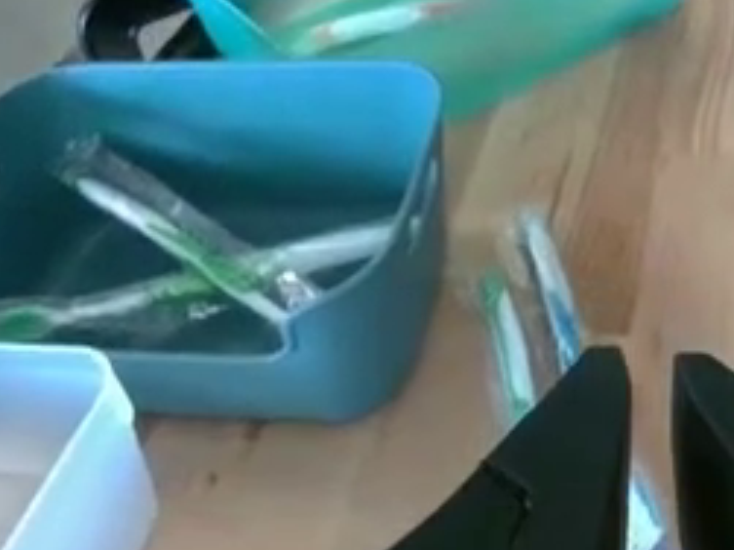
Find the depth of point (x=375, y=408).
366 millimetres
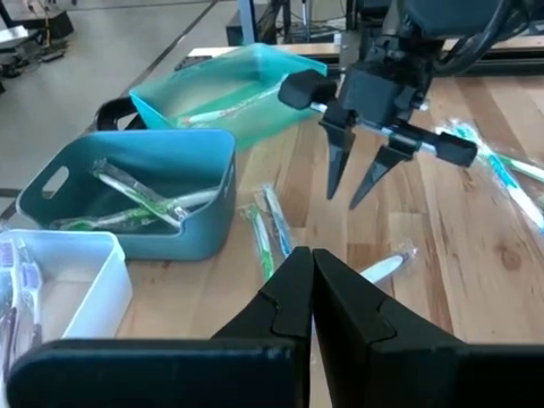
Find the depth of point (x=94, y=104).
2789 millimetres
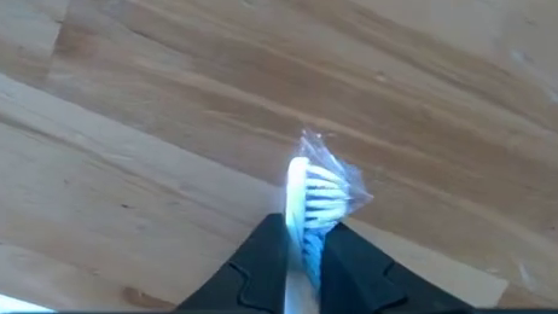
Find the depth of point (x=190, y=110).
101 millimetres
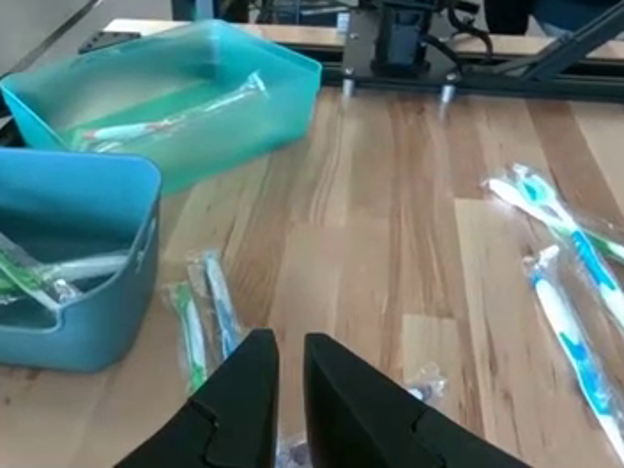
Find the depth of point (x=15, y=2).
3589 millimetres
